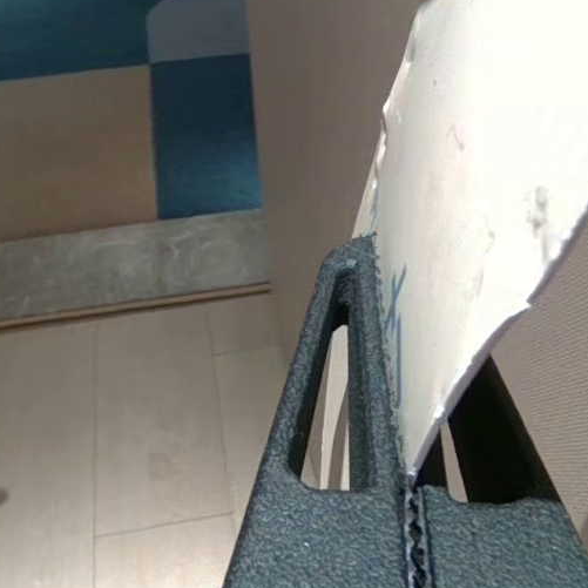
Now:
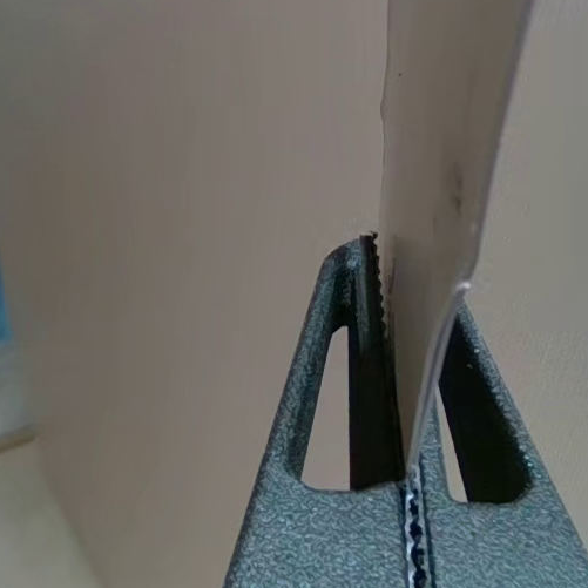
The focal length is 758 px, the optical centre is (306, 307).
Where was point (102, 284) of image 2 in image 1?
[306, 123]
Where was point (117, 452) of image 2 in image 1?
[310, 280]
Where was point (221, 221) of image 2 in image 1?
[362, 44]
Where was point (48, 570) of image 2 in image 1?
[261, 397]
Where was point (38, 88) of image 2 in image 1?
out of view
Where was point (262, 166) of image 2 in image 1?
out of view
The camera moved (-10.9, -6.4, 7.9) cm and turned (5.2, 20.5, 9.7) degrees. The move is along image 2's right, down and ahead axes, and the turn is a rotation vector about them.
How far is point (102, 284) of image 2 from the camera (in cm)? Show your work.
Match in image 1: (306, 123)
Lens distortion: small
With the camera's turn undone = (306, 123) rotated by (-5.2, -20.5, -9.7) degrees = (-2, 211)
Shift in x = -2 − 102 = -104 px
Pixels from centre = -2 − 306 = -308 px
Depth = (focal length × move right − pixels from centre × move ahead) / shift = (758 × (-10.9) − (-308) × 7.9) / (-104) = (-8262.2 − (-2433.2)) / (-104) = -5829 / (-104) = 56.0 cm
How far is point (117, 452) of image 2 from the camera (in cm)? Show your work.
Match in image 1: (310, 280)
Lens distortion: small
With the camera's turn undone = (310, 280) rotated by (-5.2, -20.5, -9.7) degrees = (29, 374)
Shift in x = 29 − 117 = -88 px
Pixels from centre = 29 − 306 = -277 px
Depth = (focal length × move right − pixels from centre × move ahead) / shift = (758 × (-10.9) − (-277) × 7.9) / (-88) = (-8262.2 − (-2188.3)) / (-88) = -6073.9 / (-88) = 69.0 cm
